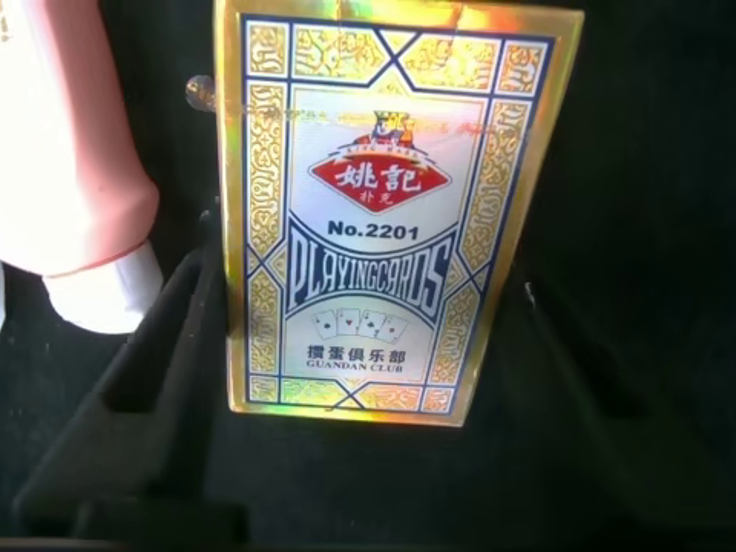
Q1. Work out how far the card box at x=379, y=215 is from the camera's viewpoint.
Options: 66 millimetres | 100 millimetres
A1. 100 millimetres

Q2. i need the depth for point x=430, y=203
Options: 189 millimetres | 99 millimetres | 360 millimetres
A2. 99 millimetres

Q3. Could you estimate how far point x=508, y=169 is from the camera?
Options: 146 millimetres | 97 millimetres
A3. 97 millimetres

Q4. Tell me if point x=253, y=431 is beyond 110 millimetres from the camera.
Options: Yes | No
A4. Yes

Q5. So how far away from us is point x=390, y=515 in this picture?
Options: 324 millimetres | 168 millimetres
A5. 168 millimetres

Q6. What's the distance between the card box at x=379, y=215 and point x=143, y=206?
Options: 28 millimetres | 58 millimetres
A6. 58 millimetres

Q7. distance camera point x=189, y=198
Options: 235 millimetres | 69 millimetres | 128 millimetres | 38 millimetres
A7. 128 millimetres

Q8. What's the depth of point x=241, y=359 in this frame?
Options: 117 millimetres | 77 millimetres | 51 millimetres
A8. 117 millimetres

